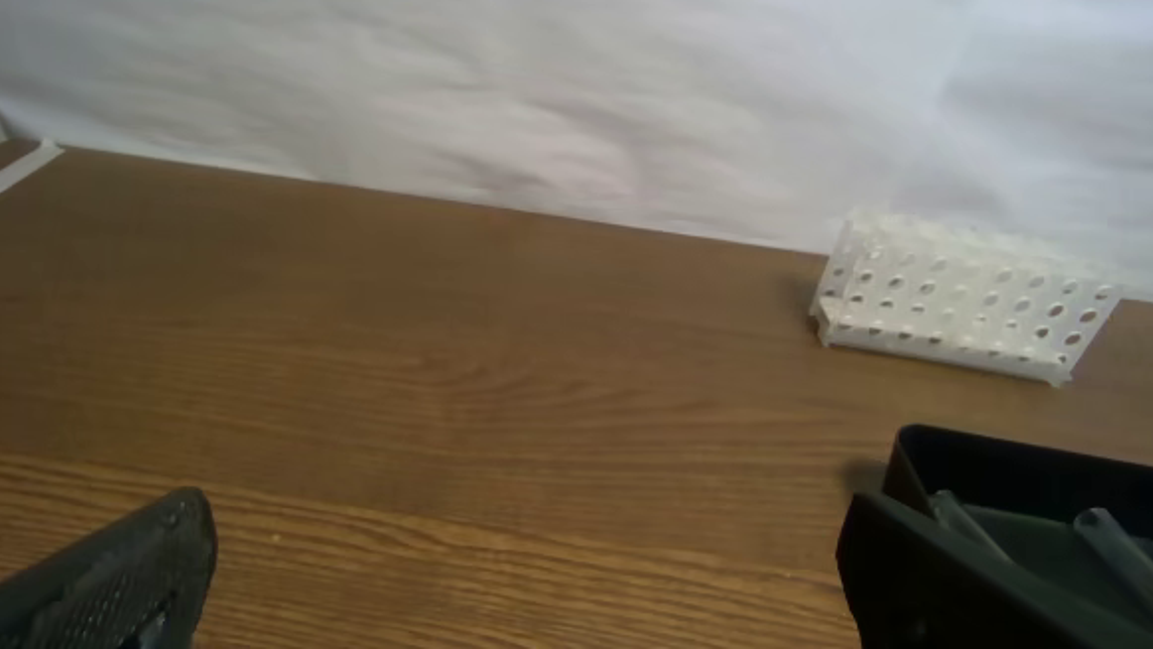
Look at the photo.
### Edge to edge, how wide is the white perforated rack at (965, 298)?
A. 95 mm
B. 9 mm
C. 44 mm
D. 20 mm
A. 95 mm

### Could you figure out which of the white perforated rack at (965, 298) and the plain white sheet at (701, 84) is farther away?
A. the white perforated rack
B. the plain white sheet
B. the plain white sheet

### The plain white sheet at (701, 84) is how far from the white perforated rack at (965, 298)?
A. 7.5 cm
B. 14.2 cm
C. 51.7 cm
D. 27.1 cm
D. 27.1 cm

